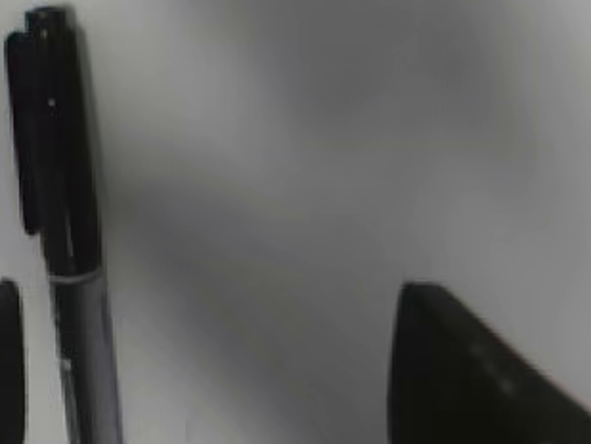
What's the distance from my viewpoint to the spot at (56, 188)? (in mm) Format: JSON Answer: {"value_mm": 173}
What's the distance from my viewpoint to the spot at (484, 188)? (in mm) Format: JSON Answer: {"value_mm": 194}
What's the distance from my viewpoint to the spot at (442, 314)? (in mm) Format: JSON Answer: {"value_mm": 112}
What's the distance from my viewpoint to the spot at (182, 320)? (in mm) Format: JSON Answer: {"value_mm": 196}
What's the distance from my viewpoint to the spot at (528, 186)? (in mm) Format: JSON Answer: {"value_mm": 195}
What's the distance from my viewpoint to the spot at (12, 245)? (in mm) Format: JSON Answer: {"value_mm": 185}
